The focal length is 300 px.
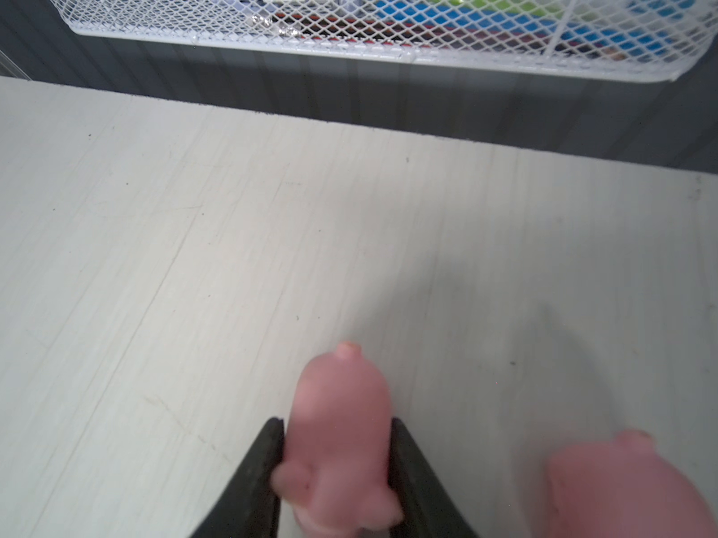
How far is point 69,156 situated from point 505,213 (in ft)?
0.765

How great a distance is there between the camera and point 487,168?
0.138 meters

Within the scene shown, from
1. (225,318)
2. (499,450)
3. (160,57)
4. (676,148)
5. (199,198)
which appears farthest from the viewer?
(160,57)

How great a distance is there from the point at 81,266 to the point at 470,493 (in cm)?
18.0

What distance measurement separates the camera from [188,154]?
0.505 ft

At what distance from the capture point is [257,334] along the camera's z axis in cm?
11.6

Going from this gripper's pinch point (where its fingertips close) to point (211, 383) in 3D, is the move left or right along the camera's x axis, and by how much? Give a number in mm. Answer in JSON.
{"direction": "left", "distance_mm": 47}

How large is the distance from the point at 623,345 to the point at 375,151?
118 mm

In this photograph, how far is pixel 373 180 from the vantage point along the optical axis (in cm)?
14.0

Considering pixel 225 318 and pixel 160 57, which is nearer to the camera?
pixel 225 318

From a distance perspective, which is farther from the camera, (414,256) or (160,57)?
(160,57)

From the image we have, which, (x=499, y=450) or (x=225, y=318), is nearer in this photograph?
(x=499, y=450)

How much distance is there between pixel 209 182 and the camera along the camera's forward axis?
146mm

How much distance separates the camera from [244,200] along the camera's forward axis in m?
0.140

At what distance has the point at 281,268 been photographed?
126 mm

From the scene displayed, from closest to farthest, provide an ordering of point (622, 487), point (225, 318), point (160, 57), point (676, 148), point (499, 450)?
point (622, 487)
point (499, 450)
point (225, 318)
point (676, 148)
point (160, 57)

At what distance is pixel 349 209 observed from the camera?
0.441 feet

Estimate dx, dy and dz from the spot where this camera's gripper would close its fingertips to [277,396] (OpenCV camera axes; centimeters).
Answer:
(-2.1, -0.6, 1.2)

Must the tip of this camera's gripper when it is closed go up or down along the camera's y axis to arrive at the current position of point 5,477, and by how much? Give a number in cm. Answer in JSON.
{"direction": "down", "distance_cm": 2.3}

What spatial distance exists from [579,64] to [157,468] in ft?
0.795

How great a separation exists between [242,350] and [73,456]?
2.72 inches

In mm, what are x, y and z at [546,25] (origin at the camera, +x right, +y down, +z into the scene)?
(88, -108, 148)

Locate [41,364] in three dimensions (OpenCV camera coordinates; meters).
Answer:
(-0.133, 0.037, 0.116)

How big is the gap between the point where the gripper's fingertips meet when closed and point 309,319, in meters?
0.039

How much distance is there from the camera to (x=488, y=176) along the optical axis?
0.446 feet

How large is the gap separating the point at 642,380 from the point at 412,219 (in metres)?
0.090

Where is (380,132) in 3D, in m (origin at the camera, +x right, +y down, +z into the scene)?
(0.010, -0.064, 0.150)
